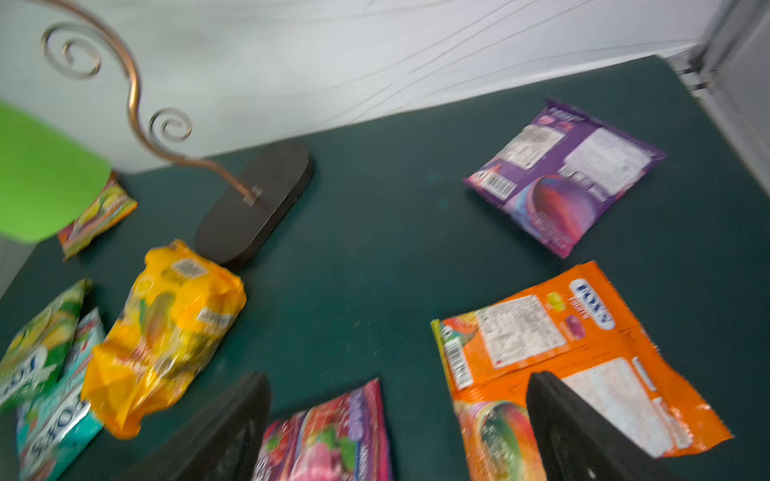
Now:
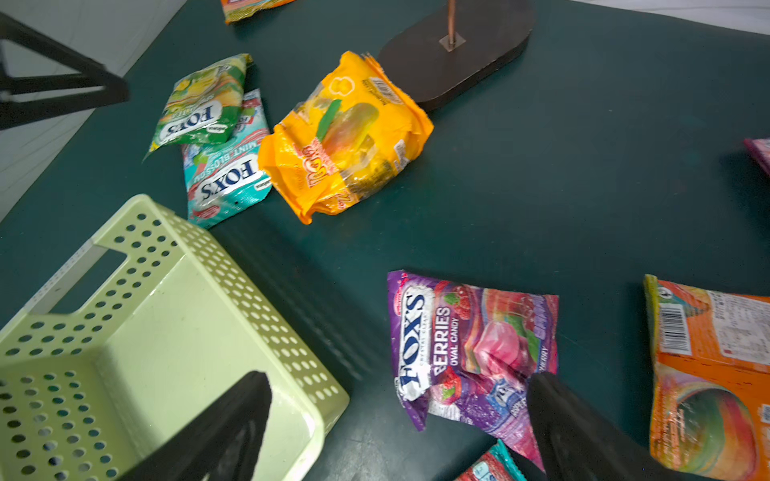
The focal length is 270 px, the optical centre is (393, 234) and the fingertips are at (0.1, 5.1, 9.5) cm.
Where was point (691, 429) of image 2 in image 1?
[496, 458]
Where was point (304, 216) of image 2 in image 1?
[120, 432]
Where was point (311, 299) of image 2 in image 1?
out of view
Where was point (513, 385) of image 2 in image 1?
out of view
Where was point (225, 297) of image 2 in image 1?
out of view
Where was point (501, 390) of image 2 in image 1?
out of view
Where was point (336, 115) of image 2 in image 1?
[146, 312]
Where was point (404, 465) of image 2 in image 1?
out of view
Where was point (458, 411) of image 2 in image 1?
out of view
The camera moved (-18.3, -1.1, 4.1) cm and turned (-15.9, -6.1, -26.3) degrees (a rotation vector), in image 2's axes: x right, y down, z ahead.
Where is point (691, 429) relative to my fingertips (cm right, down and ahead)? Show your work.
Same point in image 1: (496, 458)
Lens distortion: small
Without the rotation = (496, 458) rotated by (15.9, 6.1, 26.3) degrees = (428, 382)
Shift in x = 428 - 691 = -263 px
Pixels from centre = 428 - 393 = 35 px
Depth = (focal length * move right - pixels from centre * move ahead) / shift = (270 * (-18.3) - 35 * 4.1) / (-263) = (-4941 - 143.5) / (-263) = -5084.5 / (-263) = 19.3 cm
Right of the camera ~ 21.4 cm
Down from the camera ~ 13.1 cm
Offset = (right, down, depth) - fingertips = (21.4, 13.1, 19.3) - (0.1, 5.1, 9.5) = (21.3, 8.0, 9.8) cm
Would closing now pinch that exact spot? no
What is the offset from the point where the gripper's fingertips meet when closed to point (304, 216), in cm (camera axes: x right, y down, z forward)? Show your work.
Same point in image 1: (120, 432)
Lens distortion: small
Without the rotation = (120, 432) rotated by (15.9, 6.1, 26.3) degrees = (159, 219)
Shift in x = 159 - 304 = -145 px
Pixels from centre = 159 - 393 = -234 px
Depth = (focal length * move right - pixels from centre * move ahead) / shift = (270 * (-18.3) - (-234) * 4.1) / (-145) = (-4941 - (-959.4)) / (-145) = -3981.6 / (-145) = 27.5 cm
Right of the camera = (x - centre x) * depth / focal length = (304 - 393) * 27.5 / 270 = -9.1 cm
Down from the camera = (y - centre y) * depth / focal length = (216 - 234) * 27.5 / 270 = -1.8 cm
Offset = (right, down, depth) - fingertips = (-9.1, -1.8, 27.5) - (0.1, 5.1, 9.5) = (-9.2, -6.9, 18.0) cm
Would closing now pinch that exact spot? no
